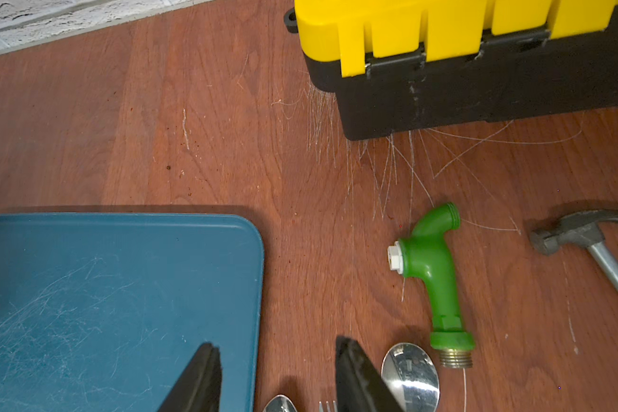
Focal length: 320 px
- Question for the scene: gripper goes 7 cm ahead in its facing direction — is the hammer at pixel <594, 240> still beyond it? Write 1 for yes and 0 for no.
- 1
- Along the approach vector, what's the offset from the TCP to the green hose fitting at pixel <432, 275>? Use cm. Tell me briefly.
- Still 10.8 cm.
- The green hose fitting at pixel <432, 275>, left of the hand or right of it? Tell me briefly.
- Looks like right.
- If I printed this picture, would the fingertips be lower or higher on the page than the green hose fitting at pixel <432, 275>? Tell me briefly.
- The fingertips are lower in the picture.
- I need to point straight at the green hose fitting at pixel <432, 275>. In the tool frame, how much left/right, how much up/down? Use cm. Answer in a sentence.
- Move the gripper 10.3 cm to the right and 6.5 cm down.
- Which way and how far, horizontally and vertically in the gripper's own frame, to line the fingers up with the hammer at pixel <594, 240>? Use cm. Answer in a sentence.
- It's 20.6 cm to the right and 3.9 cm down in the gripper's frame.
